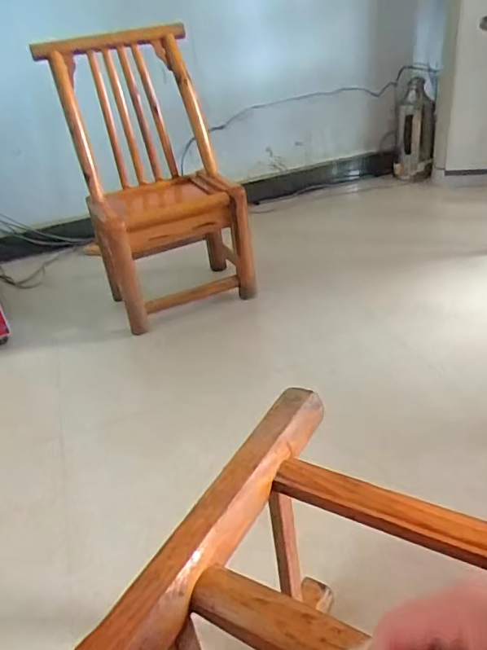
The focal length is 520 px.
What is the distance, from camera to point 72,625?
0.698 m

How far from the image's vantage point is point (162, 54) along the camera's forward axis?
4.260 feet

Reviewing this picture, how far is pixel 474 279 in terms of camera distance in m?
1.363

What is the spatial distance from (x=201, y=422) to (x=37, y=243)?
42.00 inches

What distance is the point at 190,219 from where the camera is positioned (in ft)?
4.068

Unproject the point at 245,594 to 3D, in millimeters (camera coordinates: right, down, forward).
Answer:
(1, 187, 359)

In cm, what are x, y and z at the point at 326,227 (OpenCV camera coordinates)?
(26.4, -30.8, 163.7)

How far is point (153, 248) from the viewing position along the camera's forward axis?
4.150 feet

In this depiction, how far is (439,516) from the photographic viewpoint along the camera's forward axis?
39.7cm

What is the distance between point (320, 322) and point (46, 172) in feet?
3.718

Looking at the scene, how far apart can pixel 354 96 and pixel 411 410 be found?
1.205 m

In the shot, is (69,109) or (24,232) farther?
(24,232)

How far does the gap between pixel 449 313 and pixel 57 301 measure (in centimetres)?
113.4

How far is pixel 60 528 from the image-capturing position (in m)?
0.851

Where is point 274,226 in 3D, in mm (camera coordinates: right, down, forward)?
(96, -302, 1592)

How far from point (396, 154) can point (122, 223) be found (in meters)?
1.355

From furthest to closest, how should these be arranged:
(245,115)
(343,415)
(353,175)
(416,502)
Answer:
(353,175) → (245,115) → (343,415) → (416,502)

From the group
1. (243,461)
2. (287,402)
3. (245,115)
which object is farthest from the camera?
(245,115)

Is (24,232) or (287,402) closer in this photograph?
(287,402)

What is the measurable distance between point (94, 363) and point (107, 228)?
320mm

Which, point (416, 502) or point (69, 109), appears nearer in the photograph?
point (416, 502)

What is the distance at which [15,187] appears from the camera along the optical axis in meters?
1.750

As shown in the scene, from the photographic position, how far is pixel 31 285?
1645 millimetres
